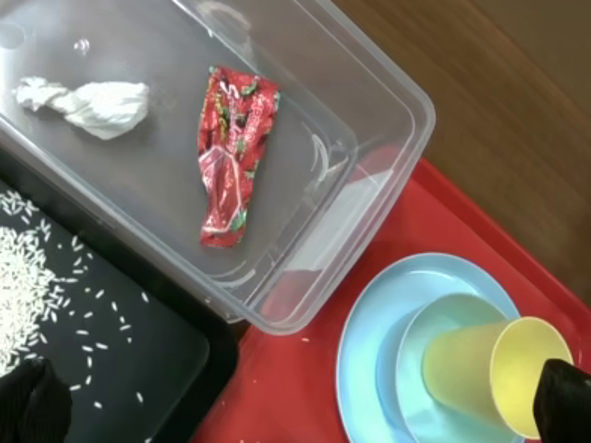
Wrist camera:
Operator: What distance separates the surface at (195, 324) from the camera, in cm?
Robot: 33.0 cm
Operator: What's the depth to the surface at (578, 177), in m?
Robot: 0.511 m
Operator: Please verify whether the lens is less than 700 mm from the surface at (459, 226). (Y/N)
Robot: Y
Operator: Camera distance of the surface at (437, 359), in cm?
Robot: 36.3 cm
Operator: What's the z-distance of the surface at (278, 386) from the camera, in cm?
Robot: 34.5 cm
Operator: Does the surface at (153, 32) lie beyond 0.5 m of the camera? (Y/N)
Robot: N
